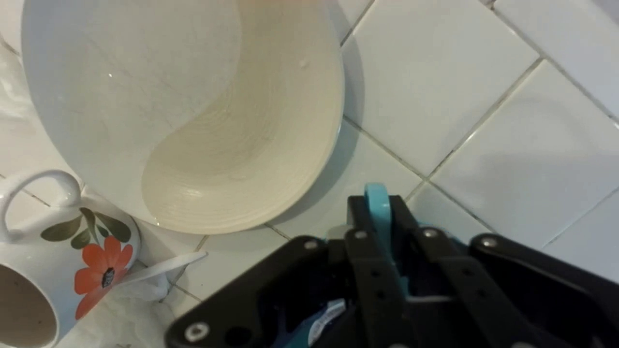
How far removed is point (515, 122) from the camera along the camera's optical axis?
0.25 meters

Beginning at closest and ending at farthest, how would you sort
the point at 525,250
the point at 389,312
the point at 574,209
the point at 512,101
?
1. the point at 389,312
2. the point at 525,250
3. the point at 512,101
4. the point at 574,209

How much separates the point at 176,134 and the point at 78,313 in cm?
14.4

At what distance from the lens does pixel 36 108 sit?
9.99 inches

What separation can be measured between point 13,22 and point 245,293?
30.0cm

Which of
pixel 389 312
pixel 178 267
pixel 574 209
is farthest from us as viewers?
pixel 178 267

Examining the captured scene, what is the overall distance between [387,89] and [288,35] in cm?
7.7

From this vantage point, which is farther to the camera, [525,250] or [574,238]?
[574,238]

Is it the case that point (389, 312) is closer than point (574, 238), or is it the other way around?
point (389, 312)

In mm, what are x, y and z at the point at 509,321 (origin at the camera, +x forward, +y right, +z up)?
(77, 43, -32)

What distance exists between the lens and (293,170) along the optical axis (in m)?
0.26

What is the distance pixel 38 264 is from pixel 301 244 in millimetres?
210

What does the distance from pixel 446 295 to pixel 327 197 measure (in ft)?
0.63

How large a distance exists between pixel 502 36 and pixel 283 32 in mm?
142

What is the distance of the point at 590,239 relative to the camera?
10.71 inches

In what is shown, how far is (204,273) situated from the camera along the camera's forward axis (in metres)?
0.33

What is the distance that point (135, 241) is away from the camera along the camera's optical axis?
313 millimetres

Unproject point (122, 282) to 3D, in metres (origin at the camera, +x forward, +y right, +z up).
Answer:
(0.321, -0.172, -0.096)

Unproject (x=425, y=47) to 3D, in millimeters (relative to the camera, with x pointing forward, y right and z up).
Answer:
(237, 76, 87)

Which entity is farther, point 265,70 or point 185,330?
point 265,70

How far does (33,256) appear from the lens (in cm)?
23.3

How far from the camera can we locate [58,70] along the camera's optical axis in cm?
25.2

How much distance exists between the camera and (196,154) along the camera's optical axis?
0.900 ft
